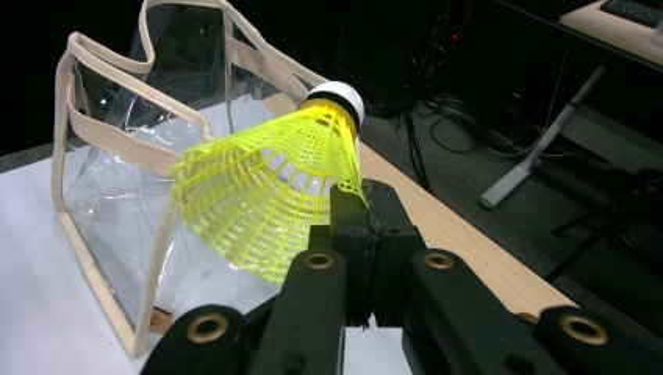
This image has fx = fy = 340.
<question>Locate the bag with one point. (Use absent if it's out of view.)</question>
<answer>(118, 180)</answer>
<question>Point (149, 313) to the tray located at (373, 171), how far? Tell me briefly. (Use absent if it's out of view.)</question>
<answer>absent</answer>
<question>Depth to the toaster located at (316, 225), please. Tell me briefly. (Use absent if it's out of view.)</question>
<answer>absent</answer>
